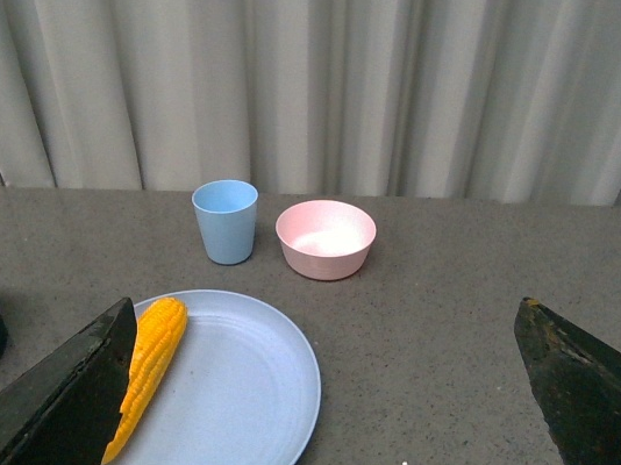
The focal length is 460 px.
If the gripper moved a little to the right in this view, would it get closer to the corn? no
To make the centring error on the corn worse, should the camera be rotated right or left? right
